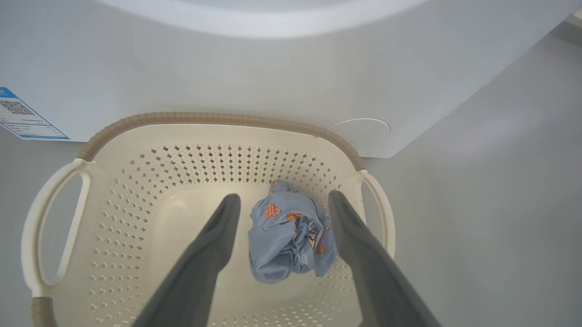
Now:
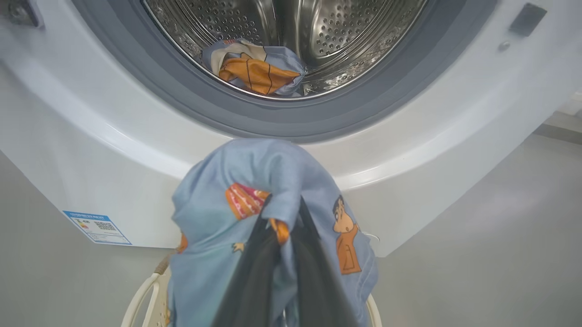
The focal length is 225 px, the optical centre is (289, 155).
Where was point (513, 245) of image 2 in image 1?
[515, 155]
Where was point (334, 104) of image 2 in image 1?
out of view
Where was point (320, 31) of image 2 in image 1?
out of view
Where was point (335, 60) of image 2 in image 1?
out of view
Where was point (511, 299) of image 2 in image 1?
[507, 206]
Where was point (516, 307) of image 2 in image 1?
[511, 214]
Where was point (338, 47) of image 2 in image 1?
out of view
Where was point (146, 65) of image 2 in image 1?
out of view
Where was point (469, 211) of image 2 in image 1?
[475, 118]
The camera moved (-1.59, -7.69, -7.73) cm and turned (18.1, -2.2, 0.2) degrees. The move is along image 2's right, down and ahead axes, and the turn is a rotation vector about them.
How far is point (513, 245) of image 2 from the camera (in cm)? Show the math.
In image 1: (515, 155)
Lens distortion: too large to triangulate
Depth by eye ≈ 52.9 cm
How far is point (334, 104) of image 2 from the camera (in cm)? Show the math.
In image 1: out of view, so can't triangulate
Depth by eye ≈ 22.1 cm
